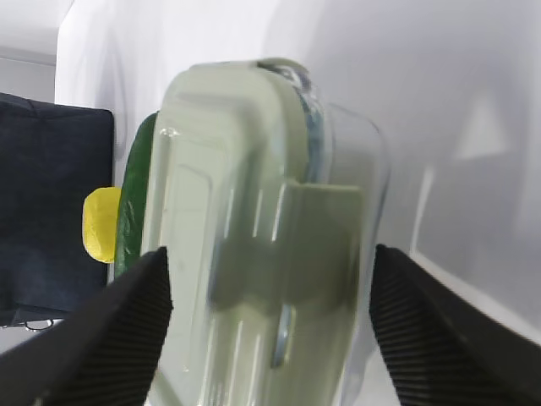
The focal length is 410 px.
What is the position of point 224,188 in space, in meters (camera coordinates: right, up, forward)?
(-0.014, 0.000, 0.121)

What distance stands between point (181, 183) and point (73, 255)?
0.339 m

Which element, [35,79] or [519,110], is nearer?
[519,110]

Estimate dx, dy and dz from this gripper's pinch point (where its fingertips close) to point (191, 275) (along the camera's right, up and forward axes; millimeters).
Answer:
(-27, -5, 22)

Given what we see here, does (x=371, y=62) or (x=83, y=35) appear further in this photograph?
(x=83, y=35)

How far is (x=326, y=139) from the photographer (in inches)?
4.36

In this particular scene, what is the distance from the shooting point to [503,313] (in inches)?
4.56

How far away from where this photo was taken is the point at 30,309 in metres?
0.442

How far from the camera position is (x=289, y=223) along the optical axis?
0.106 metres

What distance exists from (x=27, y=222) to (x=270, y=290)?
14.70 inches

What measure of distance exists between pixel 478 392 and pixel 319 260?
0.053 meters

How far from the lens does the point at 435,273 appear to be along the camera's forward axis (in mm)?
133

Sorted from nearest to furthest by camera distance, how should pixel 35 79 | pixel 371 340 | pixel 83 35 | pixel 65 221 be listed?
pixel 371 340 < pixel 65 221 < pixel 83 35 < pixel 35 79

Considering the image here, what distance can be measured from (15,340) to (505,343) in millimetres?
1303

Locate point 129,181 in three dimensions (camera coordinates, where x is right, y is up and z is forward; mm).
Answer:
(-100, 4, 290)

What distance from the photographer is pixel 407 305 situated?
0.095 meters

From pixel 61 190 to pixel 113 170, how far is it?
6.1 cm

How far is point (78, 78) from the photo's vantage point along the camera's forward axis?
67.8 centimetres

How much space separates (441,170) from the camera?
13.2 centimetres

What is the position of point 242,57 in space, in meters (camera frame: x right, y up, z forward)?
(-0.017, 0.075, 0.240)

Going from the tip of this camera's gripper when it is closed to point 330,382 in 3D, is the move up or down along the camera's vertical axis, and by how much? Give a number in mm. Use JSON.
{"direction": "down", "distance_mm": 35}

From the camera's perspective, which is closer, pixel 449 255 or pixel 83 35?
pixel 449 255

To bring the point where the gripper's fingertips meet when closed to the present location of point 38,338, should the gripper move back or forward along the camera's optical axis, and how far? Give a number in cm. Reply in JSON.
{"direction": "back", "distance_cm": 4.6}

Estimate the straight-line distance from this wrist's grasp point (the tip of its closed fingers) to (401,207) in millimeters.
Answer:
55

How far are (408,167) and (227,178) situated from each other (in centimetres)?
6.4

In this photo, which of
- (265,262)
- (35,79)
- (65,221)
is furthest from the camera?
(35,79)

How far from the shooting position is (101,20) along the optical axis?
541 millimetres
